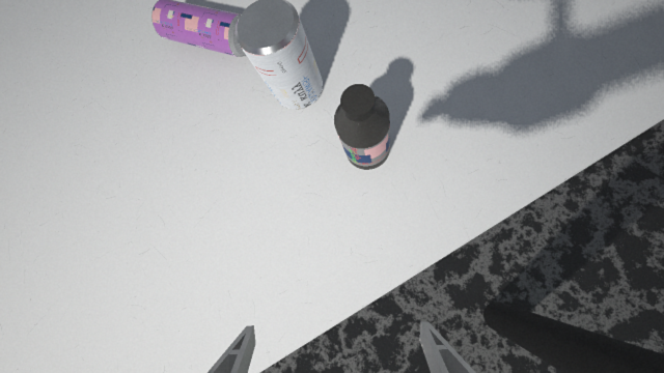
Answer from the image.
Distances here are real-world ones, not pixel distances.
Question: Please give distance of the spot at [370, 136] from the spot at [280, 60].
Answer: 12.0 cm.

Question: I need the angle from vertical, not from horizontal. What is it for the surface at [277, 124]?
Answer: 90 deg.

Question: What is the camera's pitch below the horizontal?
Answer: 73 deg.

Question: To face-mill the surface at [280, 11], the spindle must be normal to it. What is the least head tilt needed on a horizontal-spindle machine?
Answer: 90 deg.

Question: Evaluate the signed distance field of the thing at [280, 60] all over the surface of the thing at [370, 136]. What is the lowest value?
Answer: 6.7 cm.

